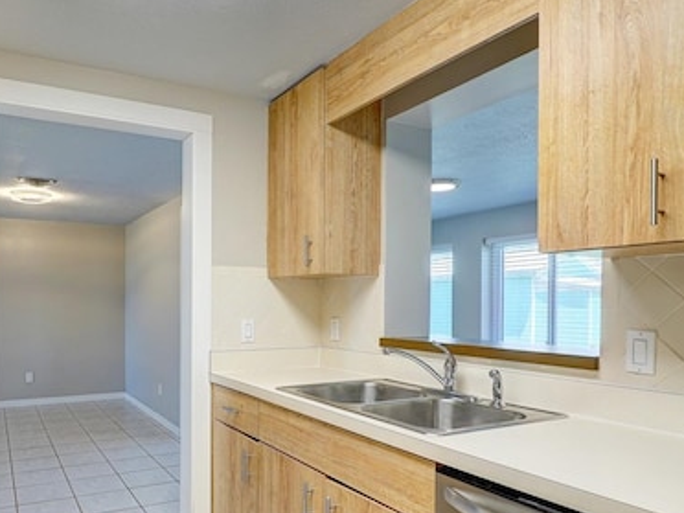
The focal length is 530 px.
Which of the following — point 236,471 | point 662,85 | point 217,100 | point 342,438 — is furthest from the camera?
point 217,100

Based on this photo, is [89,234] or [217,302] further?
[89,234]

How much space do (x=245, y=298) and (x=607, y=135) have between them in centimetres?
169

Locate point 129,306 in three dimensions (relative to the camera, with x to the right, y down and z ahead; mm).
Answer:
(-2650, 611, 6212)

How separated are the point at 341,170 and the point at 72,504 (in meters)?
2.47

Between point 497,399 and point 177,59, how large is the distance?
181 cm

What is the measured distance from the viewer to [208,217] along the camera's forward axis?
2.47 m

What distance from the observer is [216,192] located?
8.24ft

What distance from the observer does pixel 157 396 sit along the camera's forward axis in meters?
5.16

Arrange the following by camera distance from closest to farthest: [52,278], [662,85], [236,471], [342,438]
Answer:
[662,85] < [342,438] < [236,471] < [52,278]

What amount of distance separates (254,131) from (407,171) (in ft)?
2.54

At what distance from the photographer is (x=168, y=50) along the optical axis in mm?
2128

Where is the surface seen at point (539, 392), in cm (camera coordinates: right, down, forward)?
(60, 43, 176)

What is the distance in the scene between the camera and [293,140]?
8.23ft

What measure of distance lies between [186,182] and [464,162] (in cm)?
233

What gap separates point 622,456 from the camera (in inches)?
48.9

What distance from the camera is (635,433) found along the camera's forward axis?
147 centimetres

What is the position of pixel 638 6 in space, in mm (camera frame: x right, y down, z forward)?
(608, -521, 1297)

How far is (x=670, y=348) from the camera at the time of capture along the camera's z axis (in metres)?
1.51

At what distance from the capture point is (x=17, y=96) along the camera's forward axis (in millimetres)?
2035

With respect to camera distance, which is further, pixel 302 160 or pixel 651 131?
pixel 302 160

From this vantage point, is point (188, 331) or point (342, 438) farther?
point (188, 331)

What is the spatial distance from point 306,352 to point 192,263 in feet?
2.45
